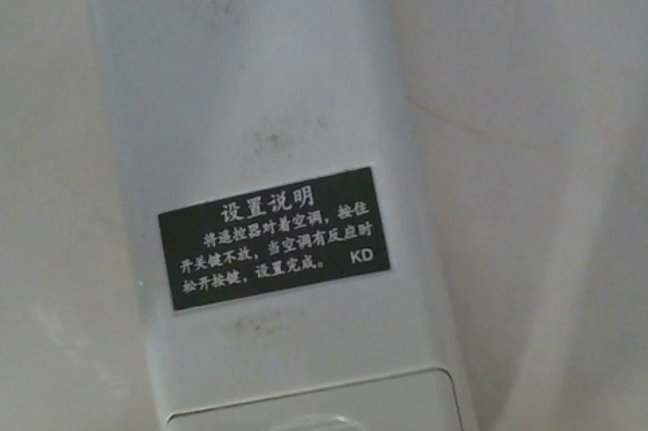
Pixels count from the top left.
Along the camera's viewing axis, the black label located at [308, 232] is 3.4 in out.
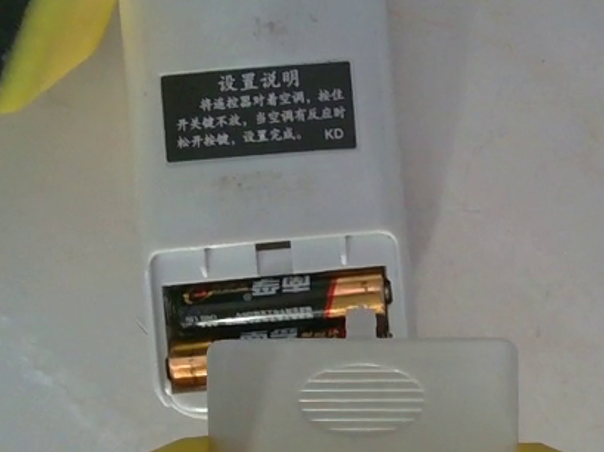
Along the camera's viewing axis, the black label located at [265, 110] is 4.4 in out.
